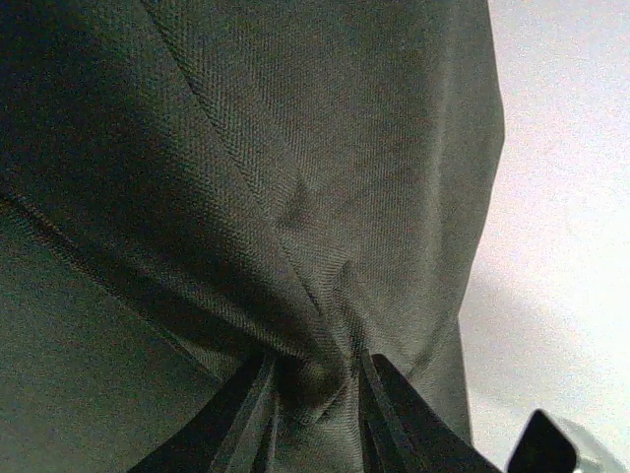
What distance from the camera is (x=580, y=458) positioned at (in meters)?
0.158

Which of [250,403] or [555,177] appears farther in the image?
[555,177]

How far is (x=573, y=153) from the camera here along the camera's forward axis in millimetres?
585

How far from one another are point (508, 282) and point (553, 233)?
10.5 cm

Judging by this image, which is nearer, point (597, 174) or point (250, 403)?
point (250, 403)

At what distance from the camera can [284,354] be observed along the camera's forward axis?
94mm

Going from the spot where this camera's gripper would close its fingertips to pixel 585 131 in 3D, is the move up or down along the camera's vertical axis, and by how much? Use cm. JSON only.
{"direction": "up", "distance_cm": 19.5}

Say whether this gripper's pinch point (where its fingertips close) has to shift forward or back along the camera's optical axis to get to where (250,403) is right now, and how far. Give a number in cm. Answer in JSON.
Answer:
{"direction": "back", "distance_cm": 2.9}

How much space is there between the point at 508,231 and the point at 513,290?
99 mm

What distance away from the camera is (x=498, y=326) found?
659 millimetres

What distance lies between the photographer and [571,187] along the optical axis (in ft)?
1.936

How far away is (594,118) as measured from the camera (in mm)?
569

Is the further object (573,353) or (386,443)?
(573,353)

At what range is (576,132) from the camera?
0.581m

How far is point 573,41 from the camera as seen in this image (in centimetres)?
57.2

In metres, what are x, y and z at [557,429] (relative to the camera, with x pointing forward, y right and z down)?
(0.171, 0.108, 0.085)

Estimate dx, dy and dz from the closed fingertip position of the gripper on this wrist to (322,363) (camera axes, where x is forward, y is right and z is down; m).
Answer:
(0.001, 0.001, -0.002)

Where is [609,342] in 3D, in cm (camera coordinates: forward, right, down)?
(58.6, 45.1, 15.8)

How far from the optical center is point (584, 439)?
0.170 metres

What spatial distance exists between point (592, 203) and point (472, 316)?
0.258 metres

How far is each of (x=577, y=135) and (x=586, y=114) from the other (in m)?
0.031

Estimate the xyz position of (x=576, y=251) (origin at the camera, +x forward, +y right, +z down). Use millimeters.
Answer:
(595, 405, 19)

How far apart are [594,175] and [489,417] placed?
441mm

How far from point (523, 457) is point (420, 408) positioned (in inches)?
6.36

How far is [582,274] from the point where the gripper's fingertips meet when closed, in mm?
648
